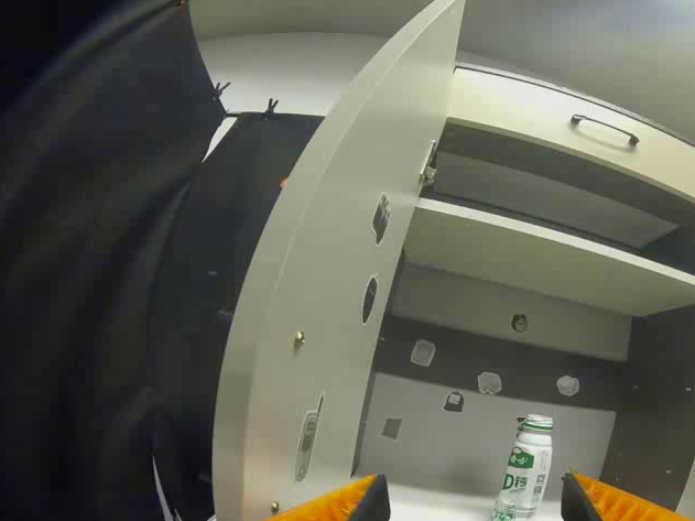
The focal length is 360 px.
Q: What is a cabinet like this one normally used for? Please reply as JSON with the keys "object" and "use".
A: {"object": "cabinet", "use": "storing things on shelves behind a door"}
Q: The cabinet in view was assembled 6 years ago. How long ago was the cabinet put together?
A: 6 years ago
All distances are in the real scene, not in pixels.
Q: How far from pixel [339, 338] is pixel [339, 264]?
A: about 6.2 cm
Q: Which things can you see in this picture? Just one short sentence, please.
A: I can see an open cabinet with a shelf and a drawer, a white and green bottle, stickers, dark fabric and orange gripper fingers.
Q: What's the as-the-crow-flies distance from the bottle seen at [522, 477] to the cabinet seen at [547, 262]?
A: about 34.1 cm
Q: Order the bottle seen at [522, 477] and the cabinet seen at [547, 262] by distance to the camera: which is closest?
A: the bottle
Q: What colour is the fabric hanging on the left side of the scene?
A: The fabric on the left is black.
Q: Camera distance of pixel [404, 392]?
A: about 57.5 cm
